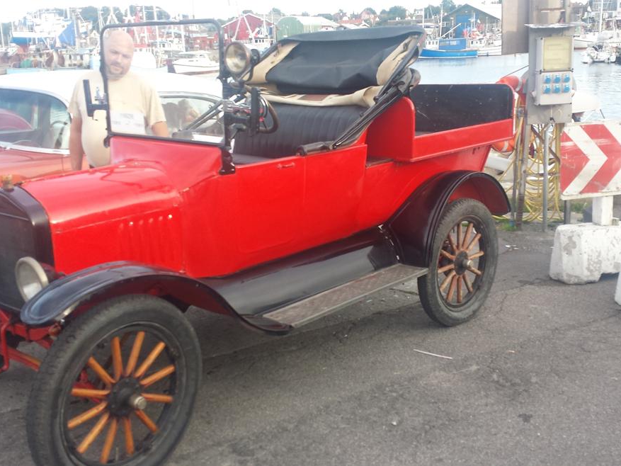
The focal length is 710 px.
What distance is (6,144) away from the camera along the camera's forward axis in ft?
17.8

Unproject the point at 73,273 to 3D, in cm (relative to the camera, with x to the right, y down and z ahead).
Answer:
(-98, 17, 290)

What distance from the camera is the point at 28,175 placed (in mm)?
5087

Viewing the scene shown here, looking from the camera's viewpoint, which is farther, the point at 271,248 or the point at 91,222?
the point at 271,248

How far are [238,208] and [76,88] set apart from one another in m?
1.90

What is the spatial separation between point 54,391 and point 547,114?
5.50 metres

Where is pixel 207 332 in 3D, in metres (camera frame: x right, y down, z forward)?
(-0.68, 0.66, 4.68)

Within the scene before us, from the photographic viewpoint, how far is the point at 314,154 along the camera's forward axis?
388 centimetres

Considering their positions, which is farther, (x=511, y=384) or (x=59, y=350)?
(x=511, y=384)

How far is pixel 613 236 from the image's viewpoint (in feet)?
17.8

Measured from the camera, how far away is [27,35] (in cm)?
5513

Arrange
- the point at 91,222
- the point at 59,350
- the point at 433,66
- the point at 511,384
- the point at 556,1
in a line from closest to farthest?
the point at 59,350
the point at 91,222
the point at 511,384
the point at 556,1
the point at 433,66

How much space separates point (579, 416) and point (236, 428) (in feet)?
5.44

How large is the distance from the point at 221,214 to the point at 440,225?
5.14ft

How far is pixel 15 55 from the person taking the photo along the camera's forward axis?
4995 cm

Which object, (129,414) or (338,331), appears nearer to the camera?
(129,414)

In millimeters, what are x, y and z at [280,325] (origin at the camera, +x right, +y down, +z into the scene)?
(-150, 456, 3497)

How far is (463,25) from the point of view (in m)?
39.7

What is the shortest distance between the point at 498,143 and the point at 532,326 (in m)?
1.44

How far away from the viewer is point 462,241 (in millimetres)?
4810

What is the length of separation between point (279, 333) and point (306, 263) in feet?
2.27

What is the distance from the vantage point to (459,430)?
3365 millimetres

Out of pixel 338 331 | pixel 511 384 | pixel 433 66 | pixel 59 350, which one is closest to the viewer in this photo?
pixel 59 350
